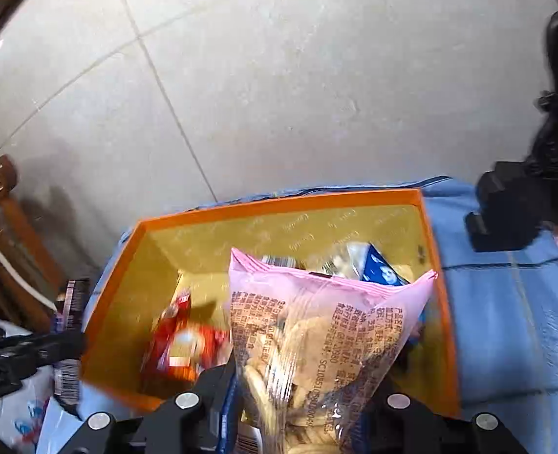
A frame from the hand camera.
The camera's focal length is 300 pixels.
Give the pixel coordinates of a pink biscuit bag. (321, 354)
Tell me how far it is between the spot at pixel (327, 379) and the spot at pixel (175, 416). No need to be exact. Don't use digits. Forty-two millimetres.
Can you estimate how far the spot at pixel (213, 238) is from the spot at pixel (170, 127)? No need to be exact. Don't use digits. One hundred eighty millimetres.
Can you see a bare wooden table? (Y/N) N.
